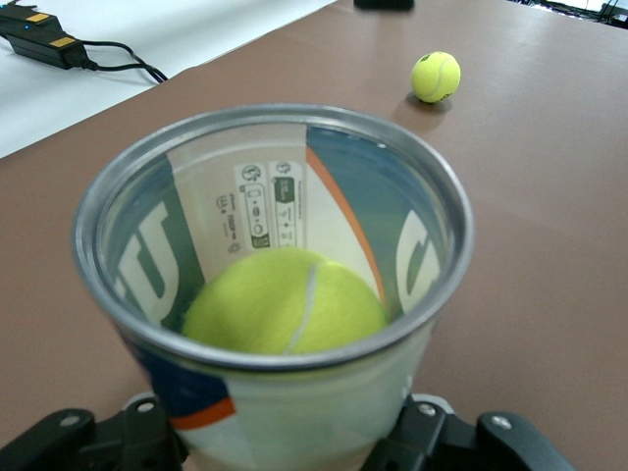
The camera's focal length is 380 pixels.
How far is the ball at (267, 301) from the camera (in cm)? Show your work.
Physical span ≈ 7.4 cm
Endpoints: (189, 306), (376, 296)
Span in the image = √((376 − 189)² + (306 − 296)²) = 187 px
Distance = focal length × physical span / span in the image = 380 × 7.4 / 187 = 15.0 cm
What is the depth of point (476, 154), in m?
0.469
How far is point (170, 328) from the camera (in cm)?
13.8
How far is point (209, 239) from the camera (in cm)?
14.7
